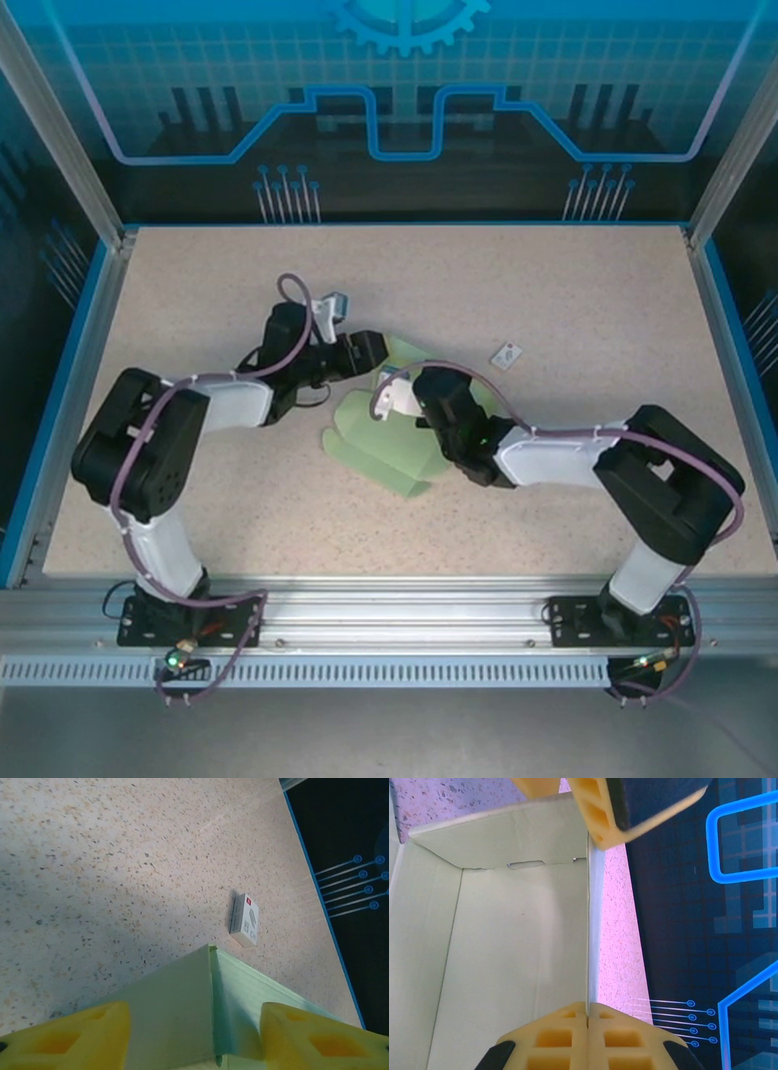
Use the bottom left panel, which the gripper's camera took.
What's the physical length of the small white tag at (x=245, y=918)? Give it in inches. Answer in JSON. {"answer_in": 2.4}
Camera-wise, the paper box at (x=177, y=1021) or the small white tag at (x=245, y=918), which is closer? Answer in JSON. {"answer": "paper box"}
